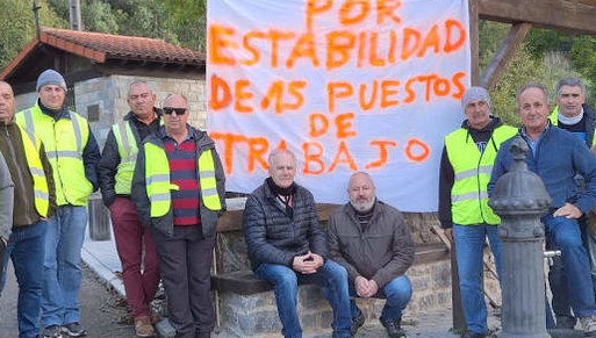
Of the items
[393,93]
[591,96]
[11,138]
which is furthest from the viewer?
[591,96]

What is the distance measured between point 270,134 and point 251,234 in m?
0.85

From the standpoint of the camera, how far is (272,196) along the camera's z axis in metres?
5.07

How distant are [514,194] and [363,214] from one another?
4.77 feet

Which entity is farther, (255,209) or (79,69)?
(79,69)

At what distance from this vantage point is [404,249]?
5.27m

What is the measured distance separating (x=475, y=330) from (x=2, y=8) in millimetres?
35989

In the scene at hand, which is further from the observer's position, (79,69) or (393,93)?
(79,69)

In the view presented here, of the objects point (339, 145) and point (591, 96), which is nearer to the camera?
point (339, 145)

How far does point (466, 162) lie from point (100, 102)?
12.1 m

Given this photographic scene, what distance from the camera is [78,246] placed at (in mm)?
5206

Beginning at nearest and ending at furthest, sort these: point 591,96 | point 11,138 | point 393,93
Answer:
1. point 11,138
2. point 393,93
3. point 591,96

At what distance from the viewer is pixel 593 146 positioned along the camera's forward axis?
482 cm

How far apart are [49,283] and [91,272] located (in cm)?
269

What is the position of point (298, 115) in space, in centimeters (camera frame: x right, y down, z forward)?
(0, -41, 548)

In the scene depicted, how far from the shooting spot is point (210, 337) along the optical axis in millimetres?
5289

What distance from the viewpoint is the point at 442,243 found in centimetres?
641

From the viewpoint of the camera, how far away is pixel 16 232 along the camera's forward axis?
184 inches

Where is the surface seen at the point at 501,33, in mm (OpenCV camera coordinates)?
(5475, -3686, 19832)

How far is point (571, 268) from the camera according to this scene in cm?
454

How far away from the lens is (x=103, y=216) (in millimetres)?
9938

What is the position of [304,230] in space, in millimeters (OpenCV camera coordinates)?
(44, 429, 5139)

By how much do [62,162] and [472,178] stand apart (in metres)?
2.82
